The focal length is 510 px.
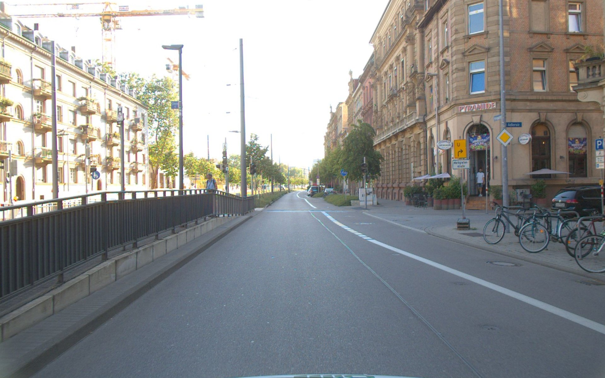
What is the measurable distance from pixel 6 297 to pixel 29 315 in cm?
31

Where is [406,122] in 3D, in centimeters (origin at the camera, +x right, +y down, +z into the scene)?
(860, -526, 4421)

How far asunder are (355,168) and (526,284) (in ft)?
120

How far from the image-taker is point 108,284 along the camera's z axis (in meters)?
7.16

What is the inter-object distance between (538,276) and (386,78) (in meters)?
50.3

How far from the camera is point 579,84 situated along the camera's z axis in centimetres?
1722

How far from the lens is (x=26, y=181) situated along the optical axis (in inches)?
1890

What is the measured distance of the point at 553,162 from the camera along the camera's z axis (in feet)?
101

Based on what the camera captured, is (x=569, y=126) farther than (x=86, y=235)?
Yes

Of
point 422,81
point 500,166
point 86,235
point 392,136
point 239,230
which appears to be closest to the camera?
point 86,235

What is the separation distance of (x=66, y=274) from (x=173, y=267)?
2.63 meters

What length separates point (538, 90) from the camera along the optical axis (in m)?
30.9

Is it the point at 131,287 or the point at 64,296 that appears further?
the point at 131,287

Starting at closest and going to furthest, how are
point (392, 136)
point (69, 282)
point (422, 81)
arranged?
point (69, 282) < point (422, 81) < point (392, 136)

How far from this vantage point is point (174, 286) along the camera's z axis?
304 inches

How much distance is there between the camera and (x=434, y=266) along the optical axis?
9.95m

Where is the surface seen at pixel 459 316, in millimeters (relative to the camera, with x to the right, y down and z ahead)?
(1861, 1520, 6218)

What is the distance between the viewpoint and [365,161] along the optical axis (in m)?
44.5

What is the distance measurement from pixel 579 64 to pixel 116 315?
17012mm

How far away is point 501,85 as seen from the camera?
30103 millimetres

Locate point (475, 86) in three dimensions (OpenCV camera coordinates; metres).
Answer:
(10.37, -5.85, 31.46)

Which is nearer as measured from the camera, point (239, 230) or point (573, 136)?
point (239, 230)

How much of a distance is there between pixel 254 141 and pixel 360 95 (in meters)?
37.2
